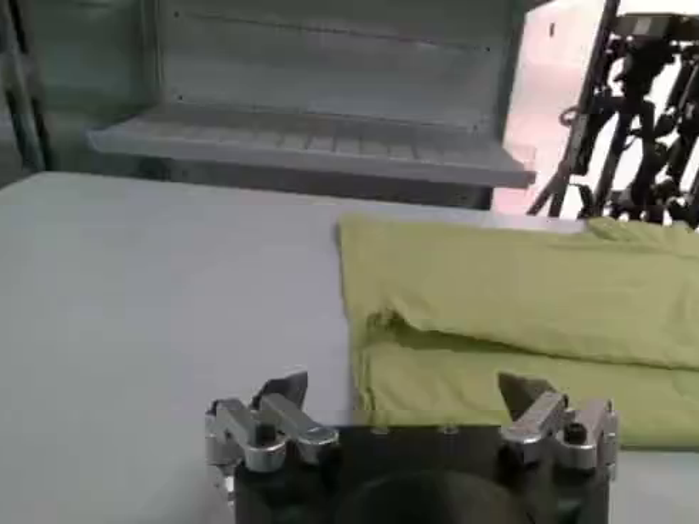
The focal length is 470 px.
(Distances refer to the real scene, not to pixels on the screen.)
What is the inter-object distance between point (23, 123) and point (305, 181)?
0.630 meters

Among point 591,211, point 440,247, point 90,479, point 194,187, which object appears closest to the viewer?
point 90,479

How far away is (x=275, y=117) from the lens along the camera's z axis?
1.193 meters

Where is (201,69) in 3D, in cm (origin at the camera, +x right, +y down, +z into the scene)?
(-37.2, -48.8, 121.3)

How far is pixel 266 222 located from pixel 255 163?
527 mm

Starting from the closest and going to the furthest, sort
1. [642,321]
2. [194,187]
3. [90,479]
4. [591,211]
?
[90,479], [642,321], [194,187], [591,211]

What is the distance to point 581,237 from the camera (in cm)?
49.1

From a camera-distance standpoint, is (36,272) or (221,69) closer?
(36,272)

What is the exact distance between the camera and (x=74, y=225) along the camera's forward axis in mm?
425

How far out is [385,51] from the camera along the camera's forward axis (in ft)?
3.893

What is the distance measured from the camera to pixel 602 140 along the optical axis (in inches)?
45.67

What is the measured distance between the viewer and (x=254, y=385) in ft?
0.851

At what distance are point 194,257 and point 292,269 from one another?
0.081 metres

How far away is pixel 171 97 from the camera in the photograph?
124.1 centimetres

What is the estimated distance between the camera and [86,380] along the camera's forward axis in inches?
10.00

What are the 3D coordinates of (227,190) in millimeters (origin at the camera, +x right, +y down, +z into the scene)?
(-136, -80, 535)

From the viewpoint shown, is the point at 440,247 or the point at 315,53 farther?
the point at 315,53

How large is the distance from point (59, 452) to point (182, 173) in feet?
3.817

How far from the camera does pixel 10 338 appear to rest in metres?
0.281

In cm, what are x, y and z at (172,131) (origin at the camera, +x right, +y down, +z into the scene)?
(-36.6, -27.1, 100.1)

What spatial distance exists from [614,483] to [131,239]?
38.6cm

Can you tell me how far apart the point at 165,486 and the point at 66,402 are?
79mm
